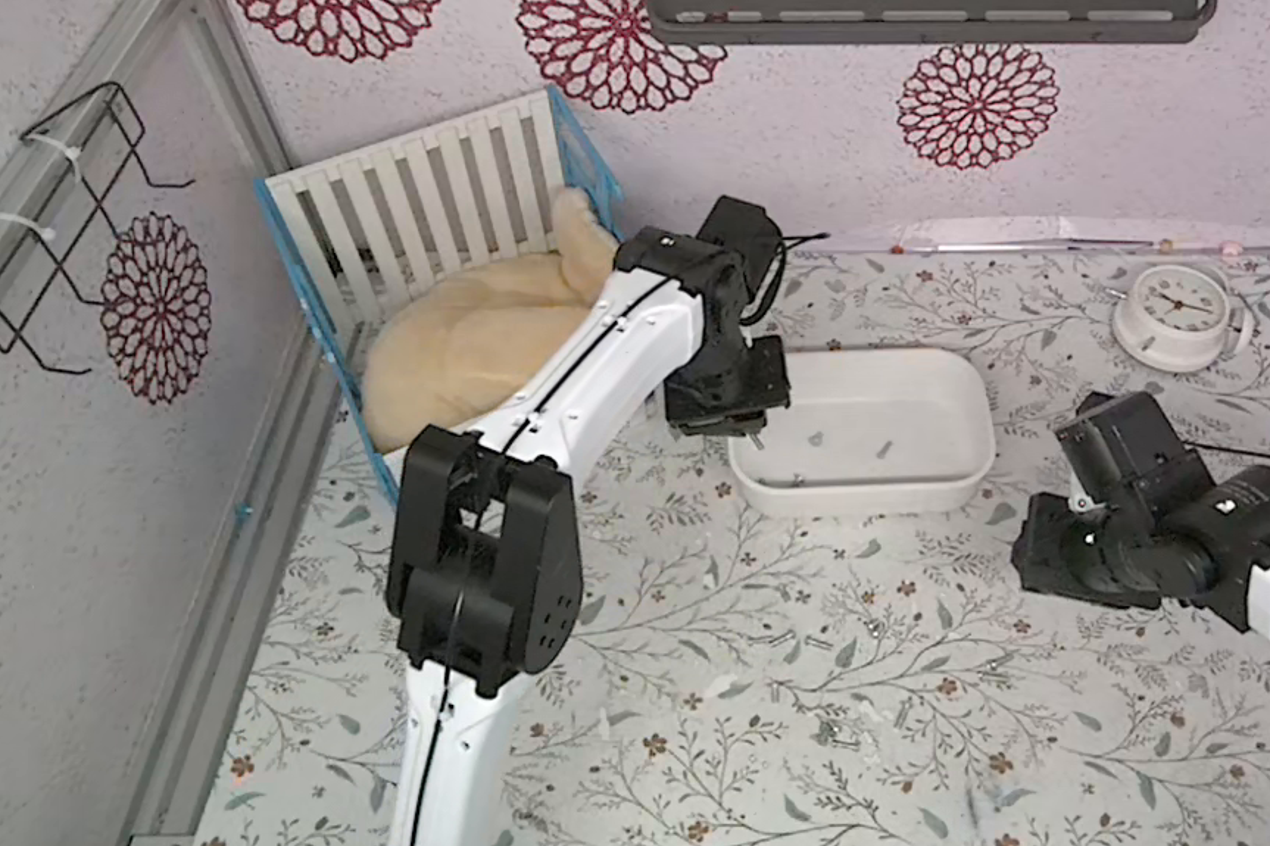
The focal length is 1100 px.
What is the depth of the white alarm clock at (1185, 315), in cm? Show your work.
Edge pixels: (1113, 315), (1257, 315)
True size ≈ 14.6 cm
Size in pixels = 1257 - 1113 = 144 px
Depth = focal length · true size / size in pixels = 1100 · 14.6 / 144 = 111.5 cm
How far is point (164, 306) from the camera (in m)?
0.984
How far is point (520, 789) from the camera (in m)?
0.864
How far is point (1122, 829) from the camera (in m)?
0.846
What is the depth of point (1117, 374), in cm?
113.7
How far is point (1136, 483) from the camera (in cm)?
64.1
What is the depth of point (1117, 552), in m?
0.686
